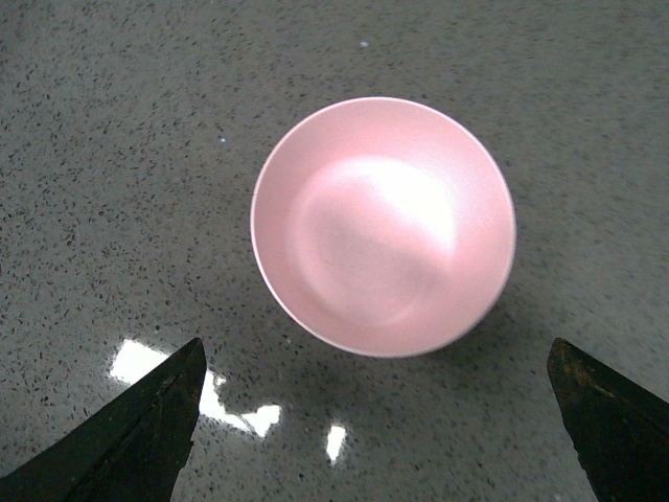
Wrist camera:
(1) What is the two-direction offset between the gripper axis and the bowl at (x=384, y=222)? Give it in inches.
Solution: right: 0.7 and down: 1.2
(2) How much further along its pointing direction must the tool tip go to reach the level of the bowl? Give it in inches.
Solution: 5.3
